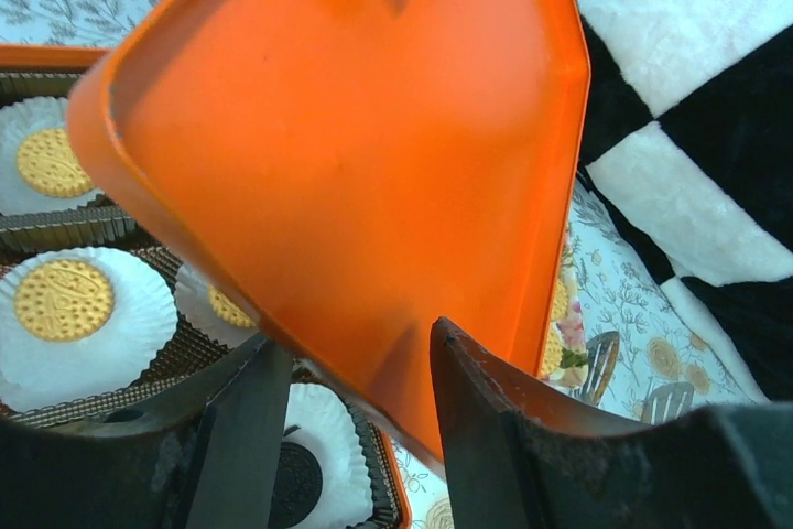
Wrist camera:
### Is the cookie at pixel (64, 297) the wrong answer to 'which is more to the right in this image, the cookie or the lid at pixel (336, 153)?'
[A] no
[B] yes
B

### In a copy of this image mirrored left-to-right, is the lid to the left or right of the cookie?
[A] right
[B] left
B

### Suppose a radar at the camera lens pinged once. Would the echo off the lid arrive after the echo off the cookie?
[A] no
[B] yes
A

### Subtracting the camera distance of the lid from that of the cookie, is the result negative or positive?
[A] positive
[B] negative
A

